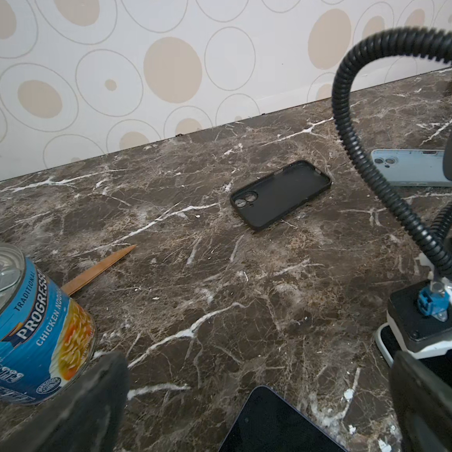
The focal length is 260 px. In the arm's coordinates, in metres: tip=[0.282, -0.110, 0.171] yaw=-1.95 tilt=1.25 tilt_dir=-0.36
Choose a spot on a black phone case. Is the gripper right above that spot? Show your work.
Black phone case: pixel (297, 182)
Going straight down, the gripper lands at: (268, 439)
Offset right in the image ≈ 0.057 m
Offset up in the image ≈ 0.292 m
Image right, in the arm's axes = (cos(yaw), sin(yaw)) = (cos(-1.95), sin(-1.95)) = (-0.370, -0.929)
Image up, in the arm's axes = (-sin(yaw), cos(yaw)) = (0.929, -0.370)
Move = offset right * image right + offset up * image up = 0.057 * (-0.370, -0.929) + 0.292 * (0.929, -0.370) = (0.250, -0.161) m
New position = tip + move = (0.282, -0.110) + (0.250, -0.161) = (0.532, -0.271) m
Distance to move = sqrt(0.250^2 + (-0.161)^2) = 0.297 m
Lined up (within 0.02 m)? 0.297 >= 0.02, so no
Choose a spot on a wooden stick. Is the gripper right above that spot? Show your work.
Wooden stick: pixel (93, 272)
Going straight down, the gripper lands at: (268, 439)
Offset right in the image ≈ -0.205 m
Offset up in the image ≈ 0.152 m
Image right, in the arm's axes = (cos(yaw), sin(yaw)) = (cos(-1.95), sin(-1.95)) = (-0.370, -0.929)
Image up, in the arm's axes = (-sin(yaw), cos(yaw)) = (0.929, -0.370)
Move = offset right * image right + offset up * image up = -0.205 * (-0.370, -0.929) + 0.152 * (0.929, -0.370) = (0.217, 0.134) m
New position = tip + move = (0.282, -0.110) + (0.217, 0.134) = (0.499, 0.024) m
Distance to move = sqrt(0.217^2 + 0.134^2) = 0.255 m
Lined up (within 0.02 m)? 0.255 >= 0.02, so no
